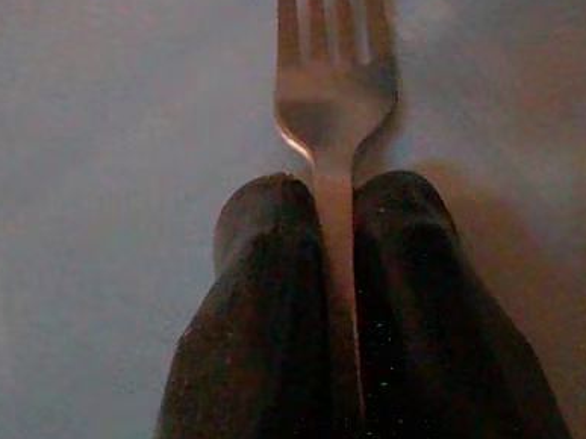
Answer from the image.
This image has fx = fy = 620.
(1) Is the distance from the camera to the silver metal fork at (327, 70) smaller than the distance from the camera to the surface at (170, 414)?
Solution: No.
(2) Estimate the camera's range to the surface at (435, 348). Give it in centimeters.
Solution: 7 centimeters.
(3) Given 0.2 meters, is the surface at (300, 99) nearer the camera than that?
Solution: Yes.
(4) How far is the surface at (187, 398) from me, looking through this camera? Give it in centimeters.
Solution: 6 centimeters.
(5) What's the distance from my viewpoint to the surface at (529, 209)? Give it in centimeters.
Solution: 9 centimeters.
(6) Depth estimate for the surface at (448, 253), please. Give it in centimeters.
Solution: 8 centimeters.
